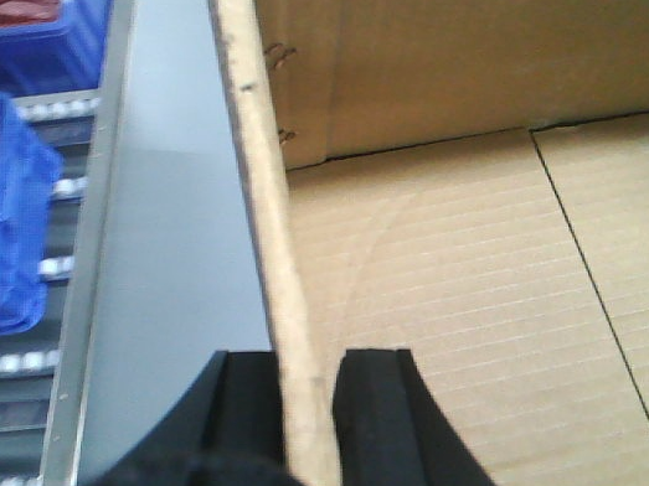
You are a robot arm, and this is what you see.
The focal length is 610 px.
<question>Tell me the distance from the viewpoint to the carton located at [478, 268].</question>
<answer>approximately 30.3 cm</answer>
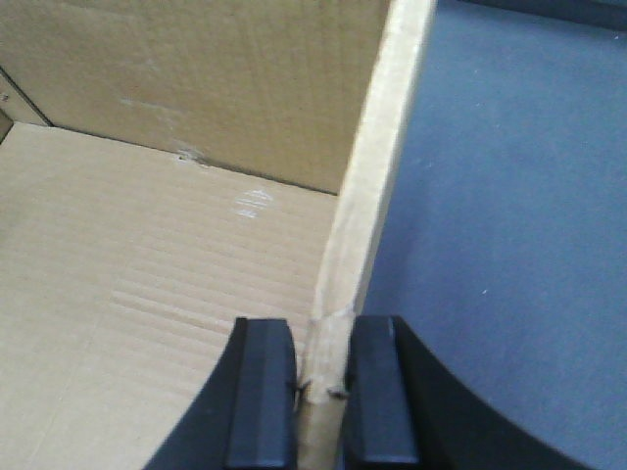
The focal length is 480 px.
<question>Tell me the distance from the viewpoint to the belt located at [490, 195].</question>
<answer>approximately 58.0 cm</answer>
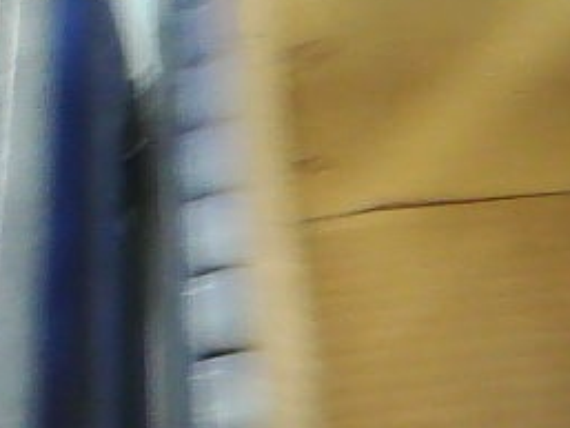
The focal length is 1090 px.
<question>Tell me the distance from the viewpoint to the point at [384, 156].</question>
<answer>approximately 38.8 cm</answer>
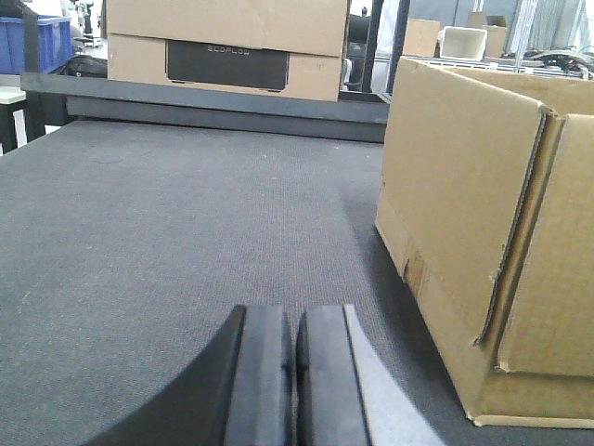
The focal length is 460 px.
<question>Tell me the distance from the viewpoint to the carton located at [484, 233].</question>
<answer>approximately 27.6 cm</answer>
